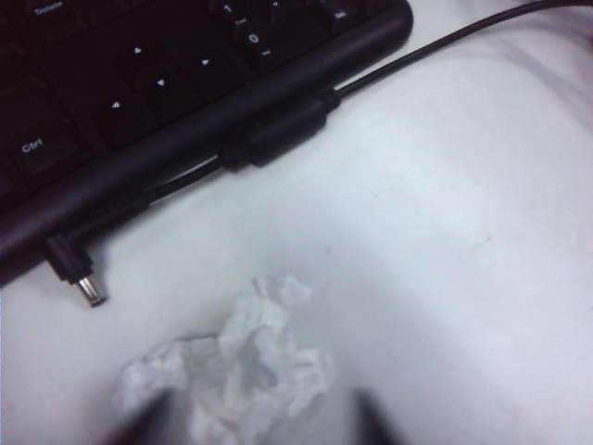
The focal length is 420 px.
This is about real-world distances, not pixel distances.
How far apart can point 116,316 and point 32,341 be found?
1.08 inches

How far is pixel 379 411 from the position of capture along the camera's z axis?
0.425 feet

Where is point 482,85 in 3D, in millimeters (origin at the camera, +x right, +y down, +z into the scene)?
(80, -62, 190)

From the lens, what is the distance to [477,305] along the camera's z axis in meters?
0.144

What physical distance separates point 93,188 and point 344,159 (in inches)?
3.74

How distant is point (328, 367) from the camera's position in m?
0.135

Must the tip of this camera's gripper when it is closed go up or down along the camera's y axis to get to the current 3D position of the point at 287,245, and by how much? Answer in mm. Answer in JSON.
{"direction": "up", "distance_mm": 30}

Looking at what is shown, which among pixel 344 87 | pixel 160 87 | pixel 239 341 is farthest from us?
pixel 344 87

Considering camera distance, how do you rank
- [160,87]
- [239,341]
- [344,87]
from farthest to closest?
[344,87], [160,87], [239,341]

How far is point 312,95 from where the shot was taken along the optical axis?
17.5 cm

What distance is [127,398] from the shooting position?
13.2cm

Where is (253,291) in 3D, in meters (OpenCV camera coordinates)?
(-0.018, 0.023, 0.145)

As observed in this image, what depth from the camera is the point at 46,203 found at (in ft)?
0.477

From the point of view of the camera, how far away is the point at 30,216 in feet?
0.470

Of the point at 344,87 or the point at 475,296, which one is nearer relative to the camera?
the point at 475,296

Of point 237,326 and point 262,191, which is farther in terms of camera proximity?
point 262,191

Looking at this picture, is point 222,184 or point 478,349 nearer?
point 478,349

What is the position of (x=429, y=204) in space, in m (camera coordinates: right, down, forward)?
(0.048, -0.007, 0.163)

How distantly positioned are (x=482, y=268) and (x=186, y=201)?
0.113 metres

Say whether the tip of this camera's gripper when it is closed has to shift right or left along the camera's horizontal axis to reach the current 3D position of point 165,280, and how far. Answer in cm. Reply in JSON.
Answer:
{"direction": "left", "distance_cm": 4.0}

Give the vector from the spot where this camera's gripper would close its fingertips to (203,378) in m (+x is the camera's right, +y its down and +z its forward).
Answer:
(-0.022, 0.010, 0.036)

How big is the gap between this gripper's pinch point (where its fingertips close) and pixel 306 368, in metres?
0.041

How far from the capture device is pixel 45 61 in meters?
0.163

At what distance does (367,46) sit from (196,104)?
0.260ft

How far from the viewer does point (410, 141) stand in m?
0.176

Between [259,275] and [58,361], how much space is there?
70 millimetres
